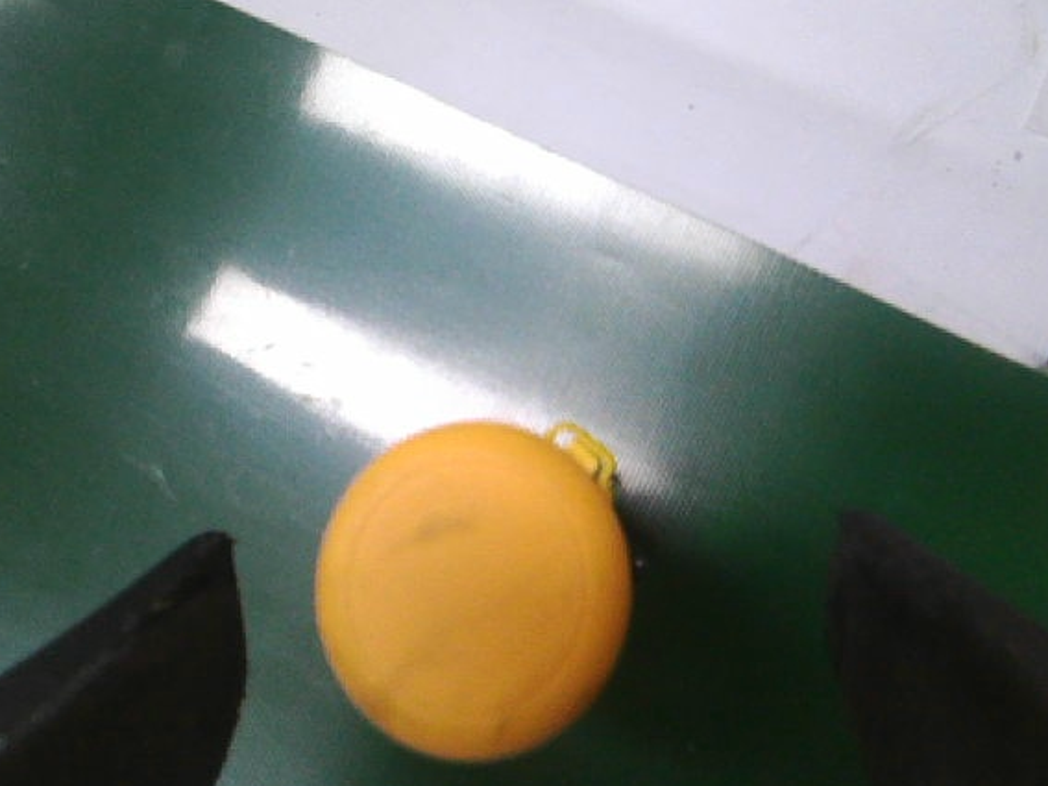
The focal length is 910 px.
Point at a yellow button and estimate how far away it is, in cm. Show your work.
Position in the image: (472, 579)
Endpoints: (473, 424), (473, 759)
Span in the image = 759 - 424 = 335 px
Actual span ≈ 3.9 cm
Distance from the camera = focal length × actual span / span in the image = 910 × 3.9 / 335 = 10.6 cm
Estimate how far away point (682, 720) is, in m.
0.168
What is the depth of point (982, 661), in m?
0.082
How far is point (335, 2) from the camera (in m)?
0.285
